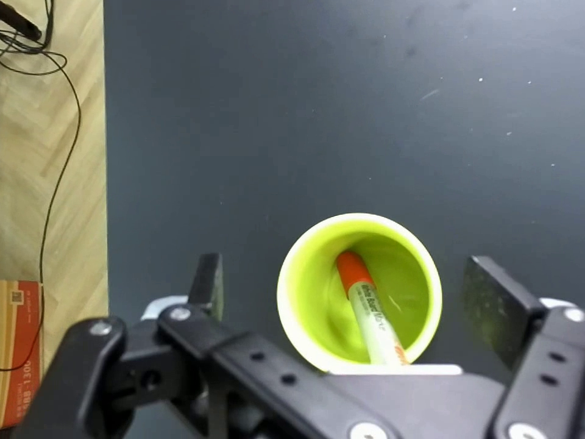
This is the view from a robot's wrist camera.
Q: Along the viewing direction, how far away is the slim red-white marker located at 370,310?
[A] 455 mm
[B] 246 mm
A: B
Q: Along the viewing direction, how far away is the surface at 210,132?
[A] 765 mm
[B] 404 mm
A: B
Q: Along the viewing direction, how far away is the surface at 584,305?
[A] 140 mm
[B] 289 mm
[C] 201 mm
[D] 415 mm
A: B
Q: Along the viewing direction, how far away is the surface at 481,210?
[A] 217 mm
[B] 318 mm
[C] 465 mm
[D] 148 mm
A: B
Q: Along the viewing direction, how far away is the surface at 130,141?
[A] 855 mm
[B] 432 mm
[C] 218 mm
[D] 1693 mm
A: B
Q: Along the viewing direction, how far away is the surface at 45,94?
[A] 4005 mm
[B] 2501 mm
[C] 975 mm
[D] 1562 mm
A: D
Q: Depth to the surface at 156,326, please.
[A] 110 mm
[B] 227 mm
A: A
